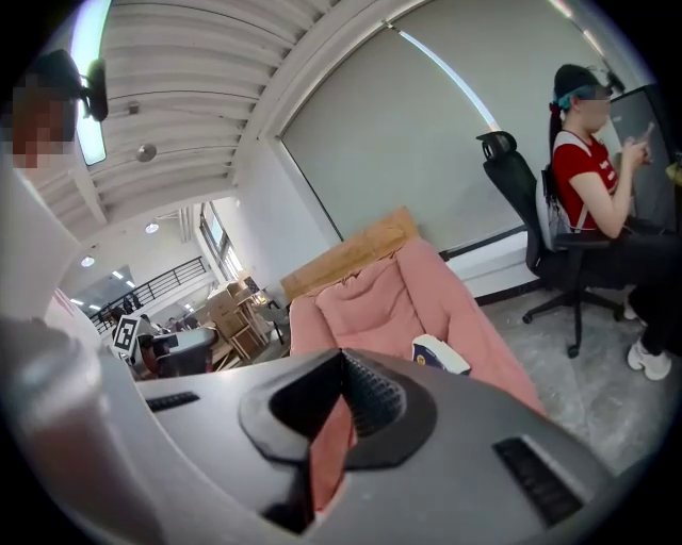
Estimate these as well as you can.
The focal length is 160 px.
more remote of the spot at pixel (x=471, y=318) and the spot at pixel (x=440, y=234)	spot at pixel (x=440, y=234)
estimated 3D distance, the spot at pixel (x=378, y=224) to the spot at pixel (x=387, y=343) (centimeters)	93.7
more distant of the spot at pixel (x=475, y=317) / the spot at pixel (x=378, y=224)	spot at pixel (x=378, y=224)
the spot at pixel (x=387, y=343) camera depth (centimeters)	54.5
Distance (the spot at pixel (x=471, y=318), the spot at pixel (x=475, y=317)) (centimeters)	1.2
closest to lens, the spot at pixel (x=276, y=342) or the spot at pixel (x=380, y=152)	spot at pixel (x=380, y=152)
